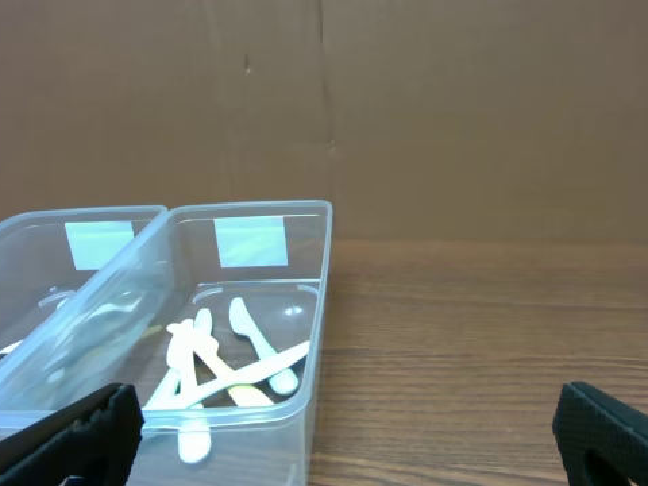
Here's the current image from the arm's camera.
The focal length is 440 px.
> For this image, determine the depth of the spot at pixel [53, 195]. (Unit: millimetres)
716 millimetres
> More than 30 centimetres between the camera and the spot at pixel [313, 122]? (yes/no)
yes
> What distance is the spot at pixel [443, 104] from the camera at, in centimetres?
54.4 centimetres
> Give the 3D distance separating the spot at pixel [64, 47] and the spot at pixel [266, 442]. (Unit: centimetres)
61.3 centimetres
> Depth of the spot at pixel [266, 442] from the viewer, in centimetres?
23.4 centimetres
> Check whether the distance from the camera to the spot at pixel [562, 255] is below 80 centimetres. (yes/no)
yes
